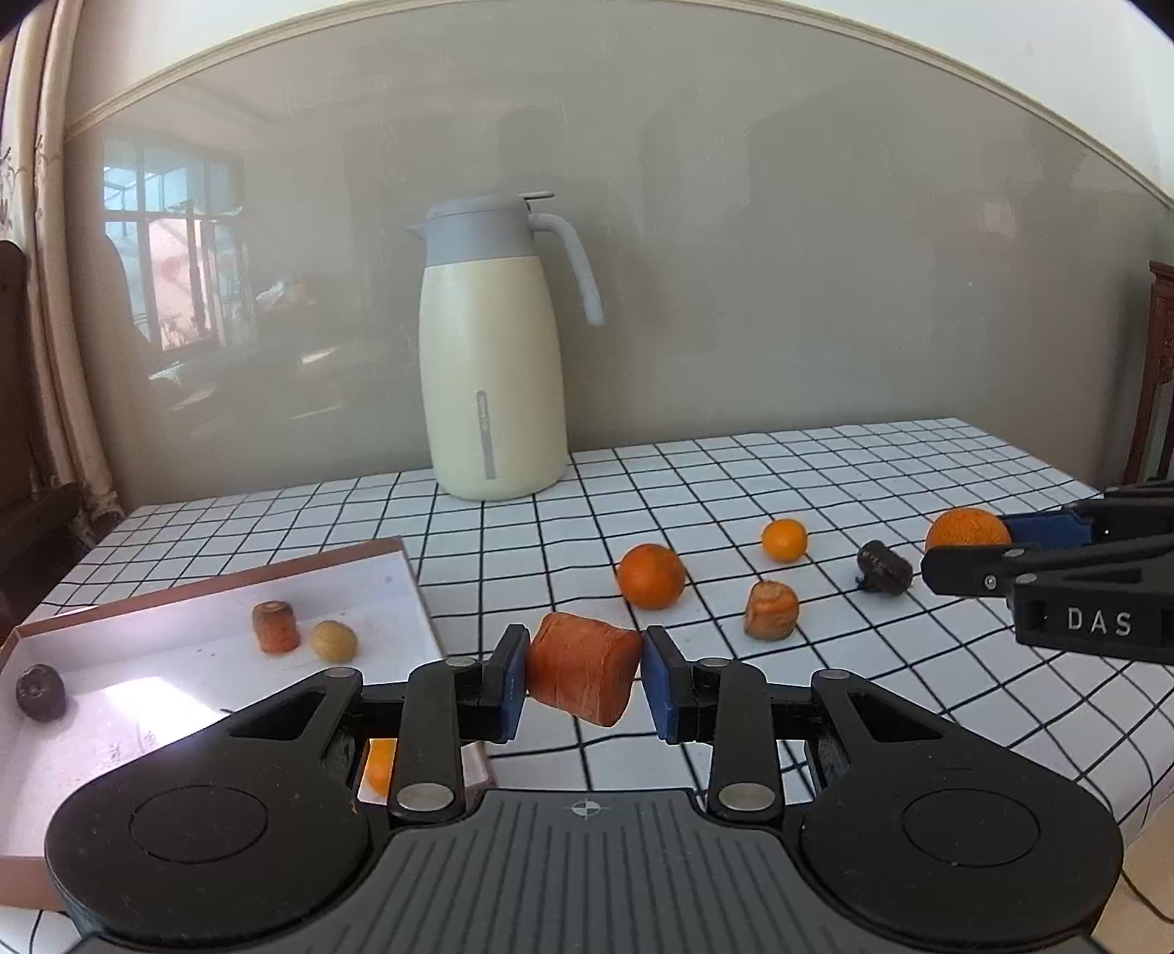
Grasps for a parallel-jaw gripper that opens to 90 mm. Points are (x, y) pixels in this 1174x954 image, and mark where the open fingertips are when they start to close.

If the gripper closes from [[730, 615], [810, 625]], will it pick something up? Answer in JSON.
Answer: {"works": true}

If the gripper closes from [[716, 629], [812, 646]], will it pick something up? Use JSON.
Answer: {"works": false, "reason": "slips"}

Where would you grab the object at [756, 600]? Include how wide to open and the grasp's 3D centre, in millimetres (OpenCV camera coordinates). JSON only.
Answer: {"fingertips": [[729, 613], [812, 626]], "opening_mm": 51, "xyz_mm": [107, 66, 304]}

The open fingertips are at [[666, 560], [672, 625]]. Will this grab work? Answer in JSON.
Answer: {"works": true}

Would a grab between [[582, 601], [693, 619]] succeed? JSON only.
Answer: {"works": false, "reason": "slips"}

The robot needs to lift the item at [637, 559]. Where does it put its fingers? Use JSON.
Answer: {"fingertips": [[587, 588], [715, 588]]}

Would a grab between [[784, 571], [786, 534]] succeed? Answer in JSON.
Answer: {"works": true}

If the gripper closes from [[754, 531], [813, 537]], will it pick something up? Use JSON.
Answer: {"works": false, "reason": "misses"}

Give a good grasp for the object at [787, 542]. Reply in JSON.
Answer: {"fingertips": [[756, 542], [810, 560]]}

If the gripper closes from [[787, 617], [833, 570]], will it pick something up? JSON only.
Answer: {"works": false, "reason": "misses"}

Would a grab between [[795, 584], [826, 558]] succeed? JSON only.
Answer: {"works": false, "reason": "misses"}

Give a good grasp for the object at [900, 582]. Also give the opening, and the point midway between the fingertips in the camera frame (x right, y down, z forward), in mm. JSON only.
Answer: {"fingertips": [[828, 564], [934, 603]], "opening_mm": 80, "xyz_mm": [193, 50, 322]}

